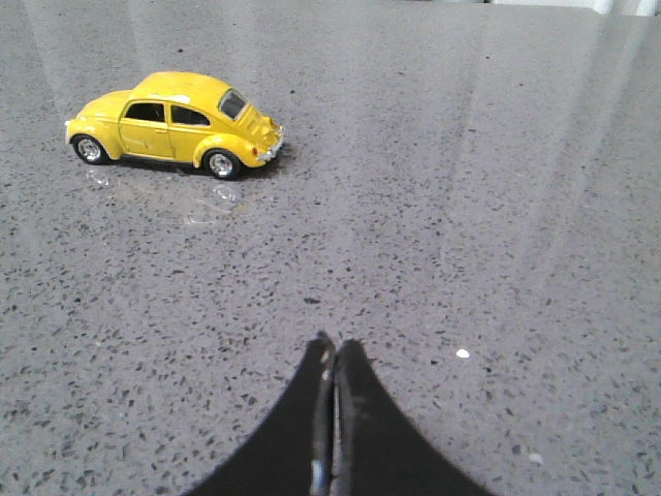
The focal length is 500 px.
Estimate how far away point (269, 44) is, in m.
0.437
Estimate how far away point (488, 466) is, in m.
0.143
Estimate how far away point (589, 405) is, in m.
0.160
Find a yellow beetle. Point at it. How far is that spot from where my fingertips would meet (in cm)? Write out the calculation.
Where the fingertips would meet: pixel (337, 374), depth ~ 11.7 cm
Yellow beetle: pixel (189, 118), depth ~ 24.6 cm
Ahead = object depth - fingertip depth = 24.6 - 11.7 = 12.9 cm
Right of the fingertips ~ -7.1 cm
Down from the fingertips ~ -8.9 cm
Distance = sqrt(ahead**2 + right**2 + down**2) = sqrt(12.9**2 + (-7.1)**2 + (-8.9)**2) = 17.2 cm
